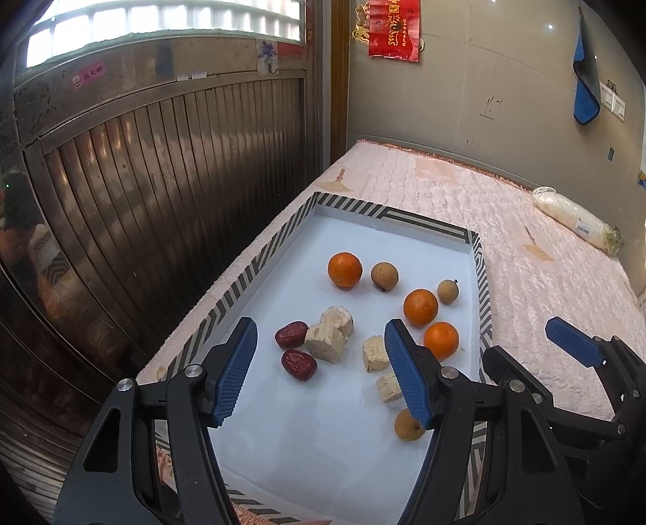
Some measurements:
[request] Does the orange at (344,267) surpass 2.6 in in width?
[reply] No
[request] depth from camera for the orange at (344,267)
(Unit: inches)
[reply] ~8.9 in
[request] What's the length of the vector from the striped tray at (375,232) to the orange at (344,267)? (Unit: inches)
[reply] ~4.3 in
